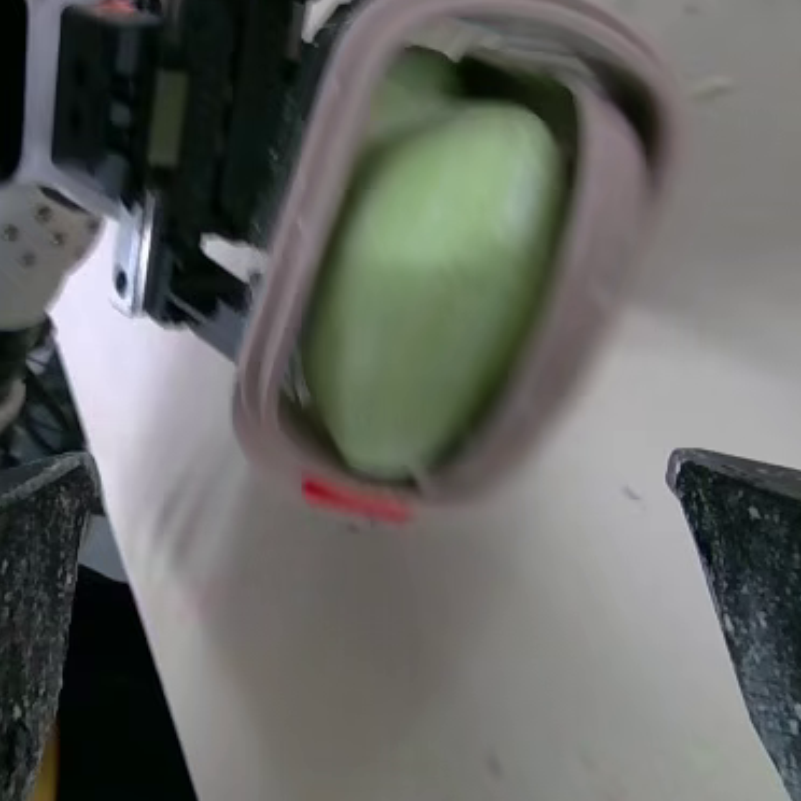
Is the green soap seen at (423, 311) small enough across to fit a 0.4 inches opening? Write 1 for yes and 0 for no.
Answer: 0
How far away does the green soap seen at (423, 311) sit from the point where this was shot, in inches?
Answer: 3.9 inches.
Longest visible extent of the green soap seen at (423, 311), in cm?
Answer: 4.8 centimeters.
